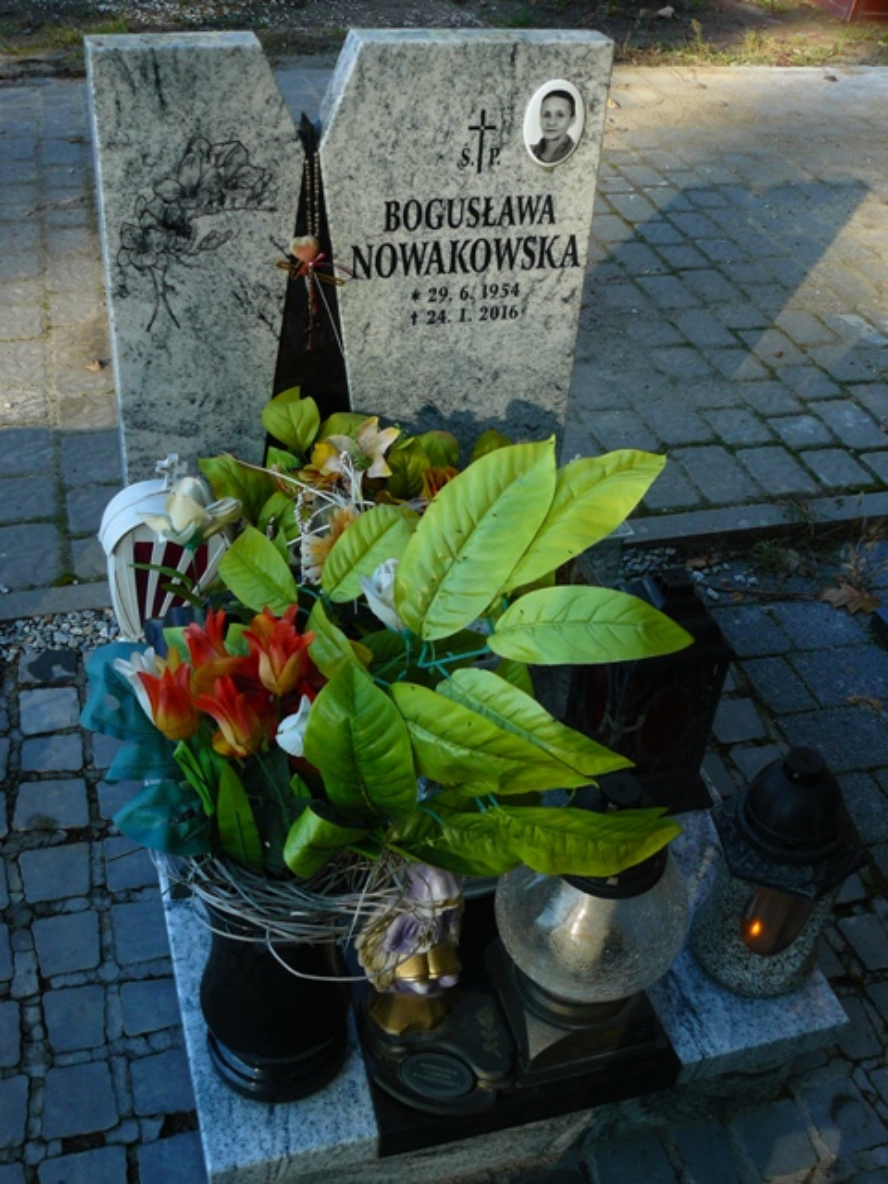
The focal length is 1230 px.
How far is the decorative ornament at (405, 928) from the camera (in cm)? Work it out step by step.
Endpoints: (415, 863), (415, 995)
Physical size ≈ 13.6 cm
Size in pixels = 995 - 863 = 132 px
Depth = focal length * physical size / size in pixels = 1230 * 13.6 / 132 = 126.7 cm
